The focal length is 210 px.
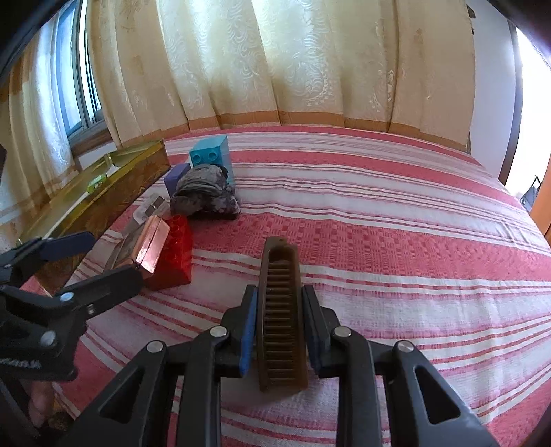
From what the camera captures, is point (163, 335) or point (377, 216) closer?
point (163, 335)

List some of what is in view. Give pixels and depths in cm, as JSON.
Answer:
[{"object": "brown comb", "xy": [281, 309], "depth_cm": 10.7}, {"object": "red brick", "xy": [172, 248], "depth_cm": 14.0}]

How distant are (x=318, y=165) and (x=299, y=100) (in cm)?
25.5

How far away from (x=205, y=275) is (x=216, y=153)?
0.110 m

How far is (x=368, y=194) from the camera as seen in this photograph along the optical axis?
212 mm

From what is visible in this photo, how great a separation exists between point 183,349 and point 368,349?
0.071 m

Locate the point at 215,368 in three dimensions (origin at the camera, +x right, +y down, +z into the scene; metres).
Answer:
(-0.022, 0.046, 0.061)

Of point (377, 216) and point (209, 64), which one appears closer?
point (377, 216)

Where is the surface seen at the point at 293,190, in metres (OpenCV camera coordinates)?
(0.017, -0.050, 0.225)

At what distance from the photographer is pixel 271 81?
0.381 m

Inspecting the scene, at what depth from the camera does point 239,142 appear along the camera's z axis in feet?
1.229

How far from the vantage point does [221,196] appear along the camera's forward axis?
17.2 cm

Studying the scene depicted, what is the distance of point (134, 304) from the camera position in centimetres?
12.7

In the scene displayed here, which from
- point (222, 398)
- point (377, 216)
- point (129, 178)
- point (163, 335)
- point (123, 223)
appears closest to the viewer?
point (222, 398)

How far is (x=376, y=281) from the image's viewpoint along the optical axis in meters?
0.133

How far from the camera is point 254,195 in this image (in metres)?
0.222

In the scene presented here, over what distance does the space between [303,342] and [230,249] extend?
97mm

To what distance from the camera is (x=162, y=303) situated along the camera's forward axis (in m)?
0.129
